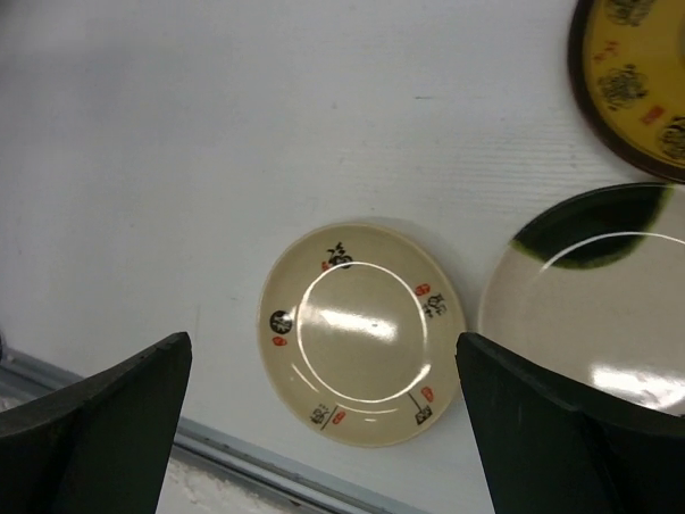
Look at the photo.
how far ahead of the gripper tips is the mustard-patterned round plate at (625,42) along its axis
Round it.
16 centimetres
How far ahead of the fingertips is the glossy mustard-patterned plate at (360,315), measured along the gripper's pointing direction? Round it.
10 centimetres
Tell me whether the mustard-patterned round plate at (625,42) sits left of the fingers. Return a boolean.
false
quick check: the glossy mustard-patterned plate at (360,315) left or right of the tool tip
right
